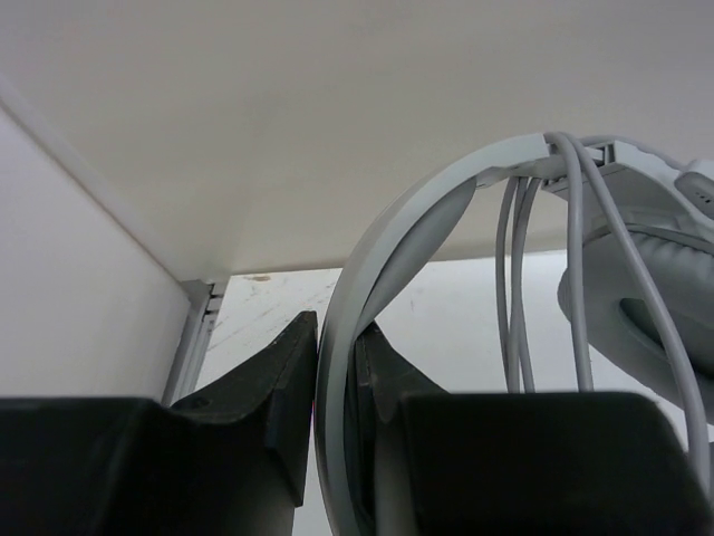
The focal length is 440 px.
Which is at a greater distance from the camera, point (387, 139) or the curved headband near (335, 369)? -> point (387, 139)
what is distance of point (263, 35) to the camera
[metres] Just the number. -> 0.372
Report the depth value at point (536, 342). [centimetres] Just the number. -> 49.5
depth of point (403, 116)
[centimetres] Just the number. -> 42.6
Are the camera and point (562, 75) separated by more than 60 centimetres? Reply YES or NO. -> NO
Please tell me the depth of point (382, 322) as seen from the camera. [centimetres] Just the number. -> 56.5
